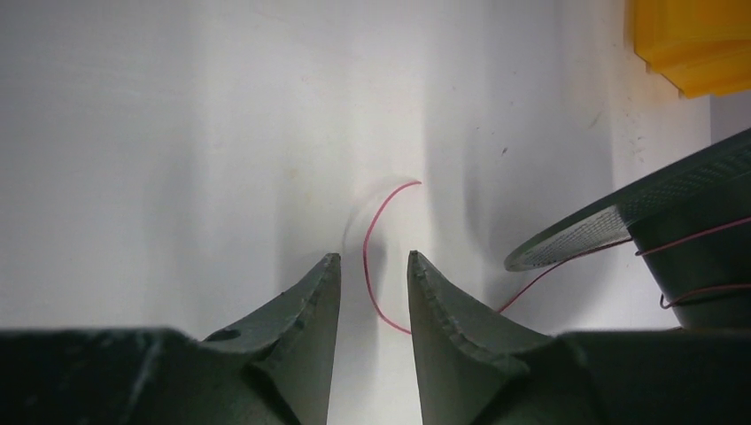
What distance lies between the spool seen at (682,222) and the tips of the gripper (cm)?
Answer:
12.5
